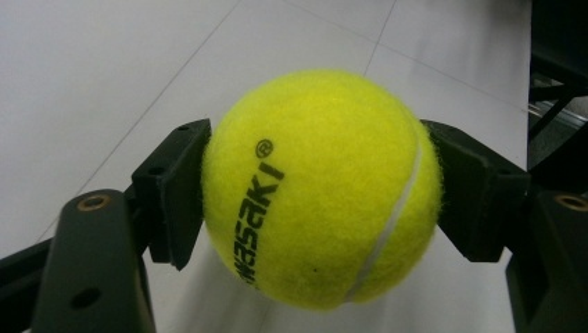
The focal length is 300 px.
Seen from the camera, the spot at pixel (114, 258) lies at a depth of 56 millimetres.
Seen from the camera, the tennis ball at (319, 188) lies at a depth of 68 millimetres.
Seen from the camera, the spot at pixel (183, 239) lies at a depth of 84 millimetres.
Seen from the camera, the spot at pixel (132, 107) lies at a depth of 148 millimetres.
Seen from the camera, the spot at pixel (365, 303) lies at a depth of 127 millimetres.
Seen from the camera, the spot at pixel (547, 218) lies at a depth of 65 millimetres.
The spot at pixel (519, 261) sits 74 millimetres from the camera.
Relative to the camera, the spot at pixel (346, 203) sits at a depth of 68 millimetres.
